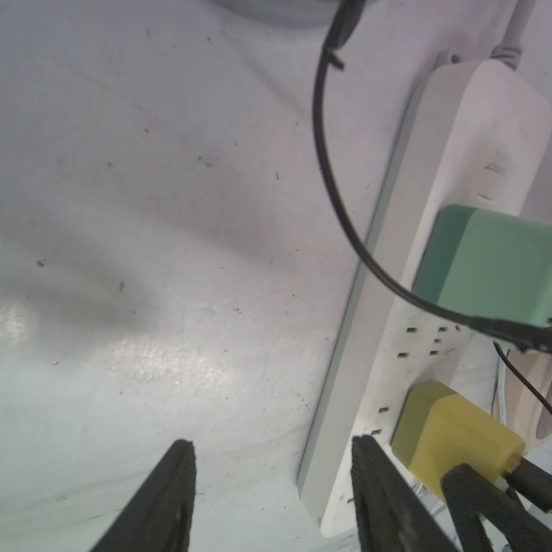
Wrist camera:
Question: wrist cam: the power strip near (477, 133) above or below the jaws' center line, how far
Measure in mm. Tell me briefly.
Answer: 76 millimetres up in the wrist view.

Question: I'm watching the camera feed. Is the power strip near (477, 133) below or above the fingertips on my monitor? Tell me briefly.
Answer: In the photo, the power strip near (477, 133) is above the fingertips.

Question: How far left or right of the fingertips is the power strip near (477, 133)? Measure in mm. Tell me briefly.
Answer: 93 millimetres to the right, roughly.

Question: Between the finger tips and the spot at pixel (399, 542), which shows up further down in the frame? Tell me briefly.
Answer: The spot at pixel (399, 542) is further down in the frame.

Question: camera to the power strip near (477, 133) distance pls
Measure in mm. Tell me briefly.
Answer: 132 millimetres.

